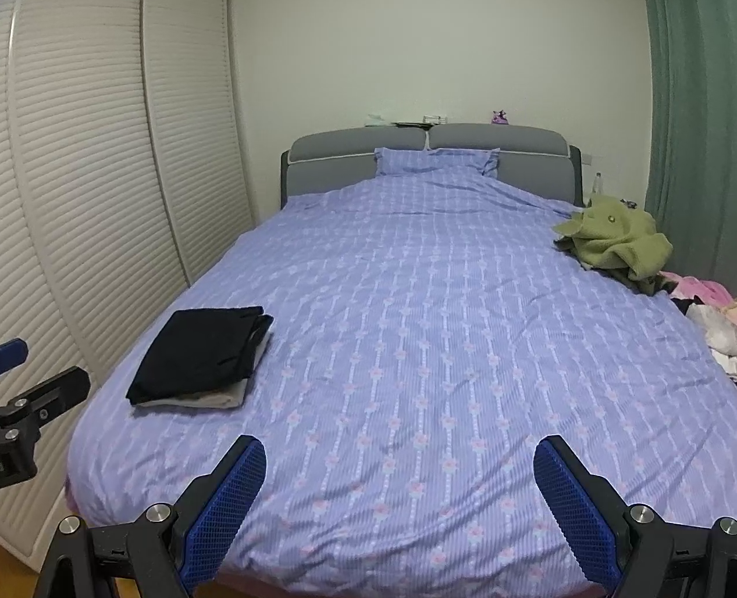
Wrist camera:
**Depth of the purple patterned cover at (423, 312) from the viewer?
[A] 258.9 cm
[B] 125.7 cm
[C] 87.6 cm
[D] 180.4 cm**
[C]

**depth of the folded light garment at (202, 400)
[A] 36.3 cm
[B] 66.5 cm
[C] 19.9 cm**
[B]

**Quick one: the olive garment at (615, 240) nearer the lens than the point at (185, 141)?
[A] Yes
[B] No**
[A]

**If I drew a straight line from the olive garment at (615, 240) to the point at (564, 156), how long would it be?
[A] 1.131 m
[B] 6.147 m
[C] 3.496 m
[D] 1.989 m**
[A]

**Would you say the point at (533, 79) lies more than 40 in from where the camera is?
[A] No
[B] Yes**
[B]

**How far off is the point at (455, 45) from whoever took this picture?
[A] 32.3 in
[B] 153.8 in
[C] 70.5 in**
[C]

